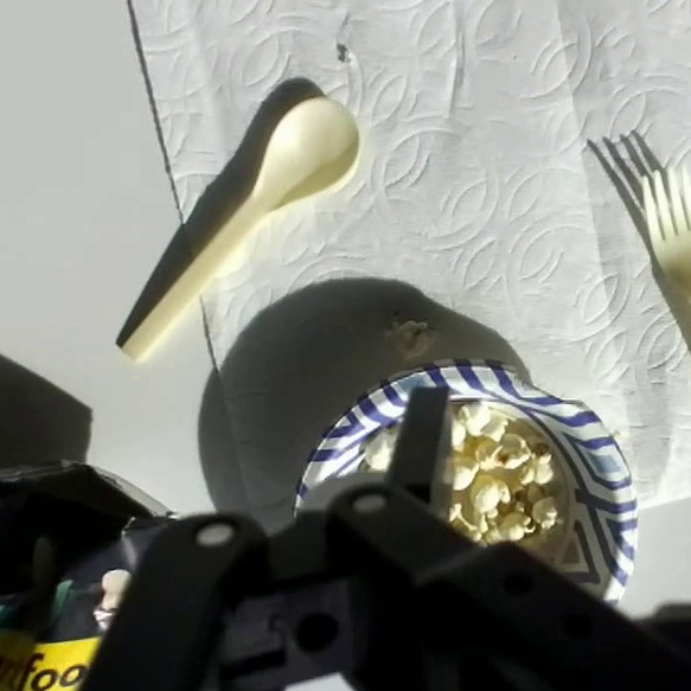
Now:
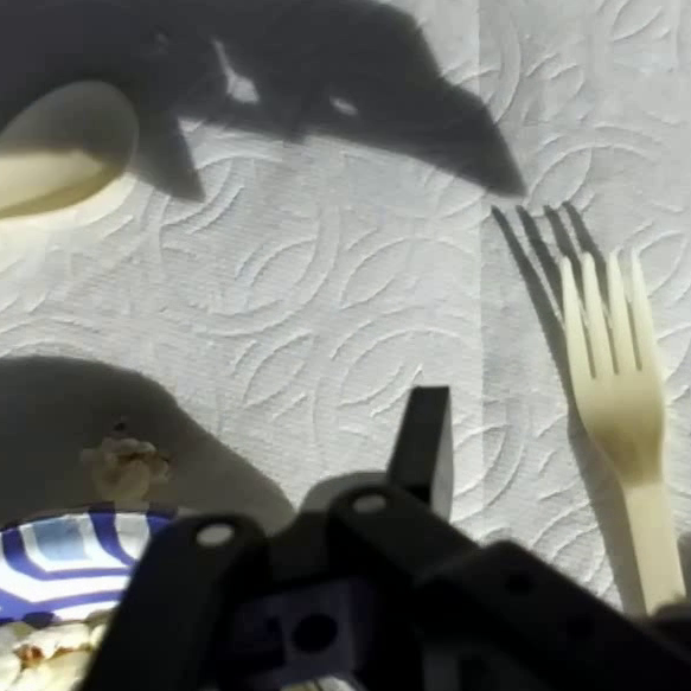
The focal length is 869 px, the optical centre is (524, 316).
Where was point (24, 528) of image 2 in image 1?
[393, 384]
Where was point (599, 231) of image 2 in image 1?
[655, 147]
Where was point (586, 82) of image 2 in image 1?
[635, 46]
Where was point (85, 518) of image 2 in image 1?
[424, 373]
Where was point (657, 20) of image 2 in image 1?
out of view
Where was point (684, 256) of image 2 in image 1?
out of view
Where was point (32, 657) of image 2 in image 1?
hidden
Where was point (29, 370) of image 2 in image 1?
[329, 288]
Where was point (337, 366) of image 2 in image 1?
[513, 256]
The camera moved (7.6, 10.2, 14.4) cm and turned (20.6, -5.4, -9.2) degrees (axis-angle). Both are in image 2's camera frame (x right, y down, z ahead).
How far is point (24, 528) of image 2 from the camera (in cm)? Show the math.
In image 1: (393, 384)
Lens distortion: small
Corrected for the turn = (393, 384) rotated by (-20.6, 5.4, 9.2) degrees = (431, 701)
Shift in x = 431 - 24 = 407 px
Pixels from centre = 431 - 524 = -93 px
Depth = (focal length × move right - pixels from centre × move ahead) / shift = (869 × 7.6 - (-93) × 14.4) / 407 = (6604.4 - (-1339.2)) / 407 = 7943.6 / 407 = 19.5 cm
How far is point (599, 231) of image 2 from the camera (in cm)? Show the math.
In image 1: (655, 147)
Lens distortion: small
Corrected for the turn = (655, 147) rotated by (-20.6, 5.4, 9.2) degrees = (741, 492)
Shift in y = 492 - 231 = 261 px
Pixels from centre = 492 - 316 = 176 px
Depth = (focal length × move down - pixels from centre × move ahead) / shift = (869 × 10.2 - 176 × 14.4) / 261 = (8863.8 - 2534.4) / 261 = 6329.4 / 261 = 24.3 cm
